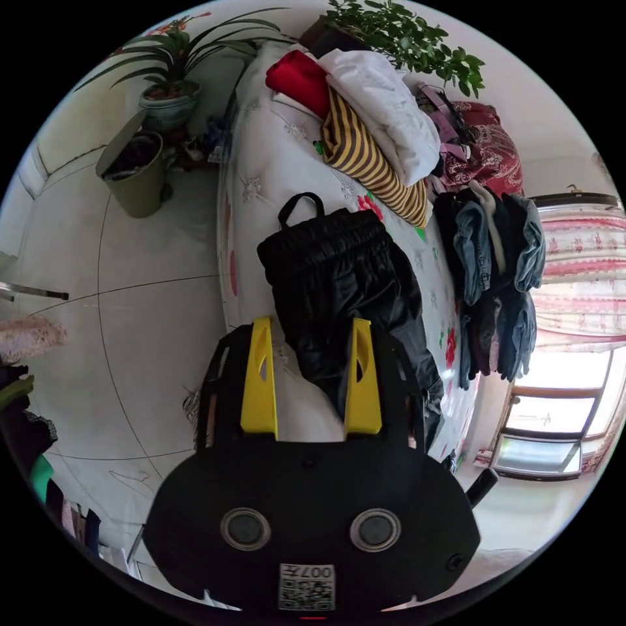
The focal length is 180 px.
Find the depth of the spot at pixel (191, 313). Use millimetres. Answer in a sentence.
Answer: Along the camera's viewing axis, the spot at pixel (191, 313) is 838 mm out.
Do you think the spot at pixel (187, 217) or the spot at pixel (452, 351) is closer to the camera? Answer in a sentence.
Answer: Between the spot at pixel (452, 351) and the spot at pixel (187, 217), the nearer to the camera turns out to be the spot at pixel (452, 351).
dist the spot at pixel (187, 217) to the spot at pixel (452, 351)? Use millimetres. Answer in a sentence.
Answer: From the spot at pixel (187, 217) to the spot at pixel (452, 351) it is 1443 mm.
